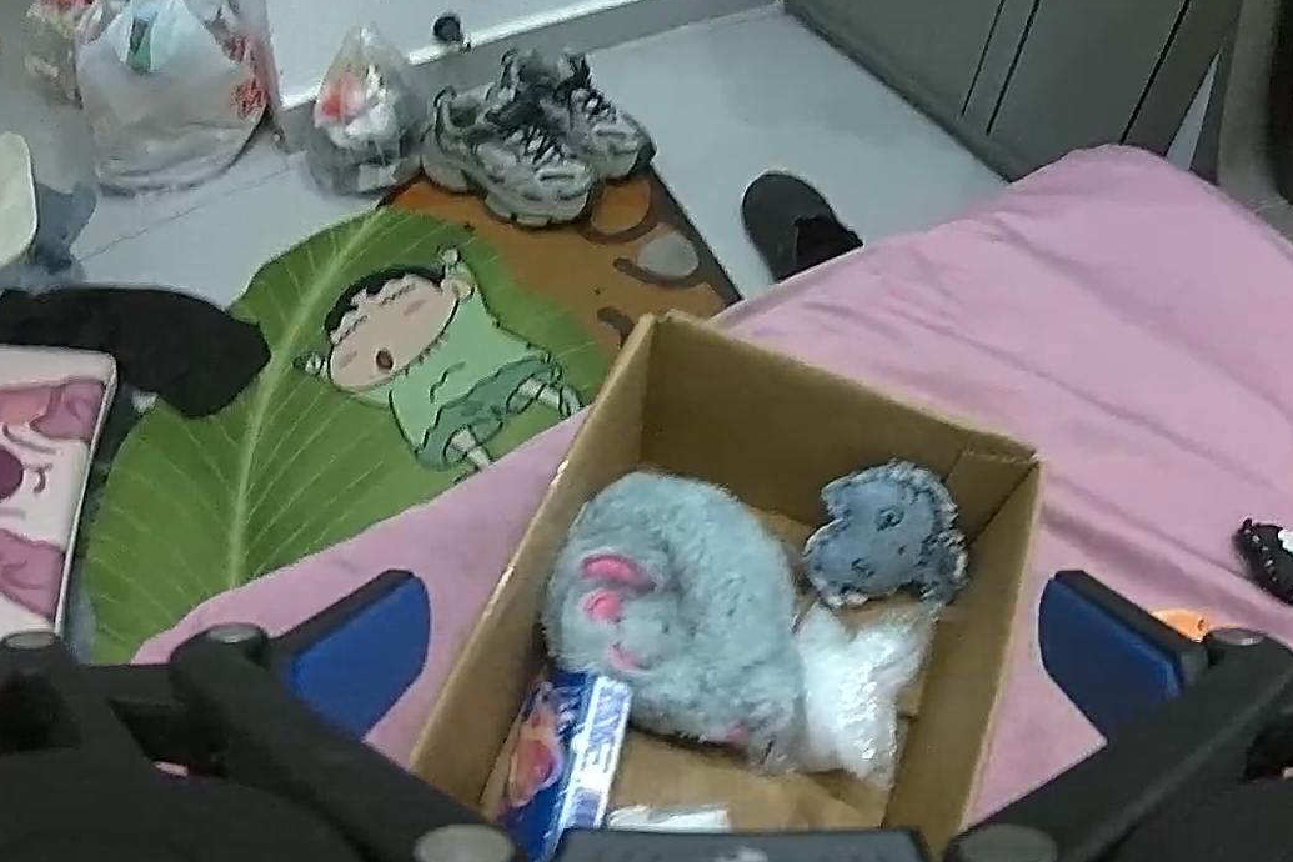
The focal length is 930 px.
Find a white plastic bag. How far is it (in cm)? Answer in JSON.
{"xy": [860, 678], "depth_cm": 29.4}
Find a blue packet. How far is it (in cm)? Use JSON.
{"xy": [569, 753], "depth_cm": 25.9}
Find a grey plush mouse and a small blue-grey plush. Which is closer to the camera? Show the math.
Grey plush mouse: pixel (673, 597), depth ≈ 29.7 cm
Small blue-grey plush: pixel (886, 530), depth ≈ 33.4 cm
Compare the depths: 29.7 < 33.4
Closer to the camera: grey plush mouse
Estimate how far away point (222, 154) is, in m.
1.082
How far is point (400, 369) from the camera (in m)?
0.948
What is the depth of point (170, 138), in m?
1.006
